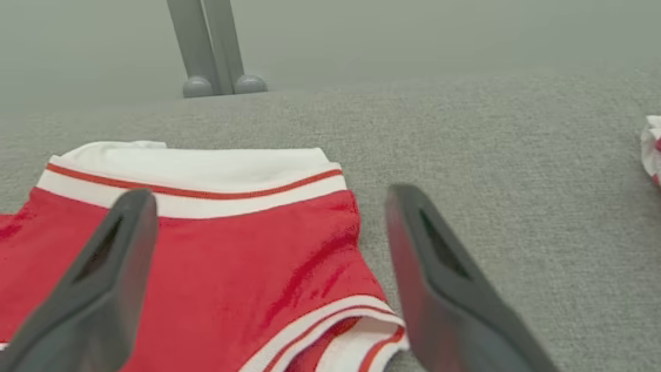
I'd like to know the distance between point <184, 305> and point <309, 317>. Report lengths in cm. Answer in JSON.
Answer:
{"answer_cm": 5.1}
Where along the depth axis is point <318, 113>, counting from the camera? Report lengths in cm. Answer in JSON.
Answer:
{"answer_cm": 36.8}
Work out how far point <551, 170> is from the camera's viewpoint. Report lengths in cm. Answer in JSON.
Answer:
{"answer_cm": 29.5}
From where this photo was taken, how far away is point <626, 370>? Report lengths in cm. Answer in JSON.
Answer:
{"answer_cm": 20.6}
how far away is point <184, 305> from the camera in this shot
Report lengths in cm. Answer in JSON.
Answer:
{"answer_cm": 22.3}
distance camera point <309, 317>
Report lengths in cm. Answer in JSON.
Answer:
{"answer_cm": 21.0}
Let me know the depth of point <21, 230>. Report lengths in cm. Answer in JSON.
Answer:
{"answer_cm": 26.6}
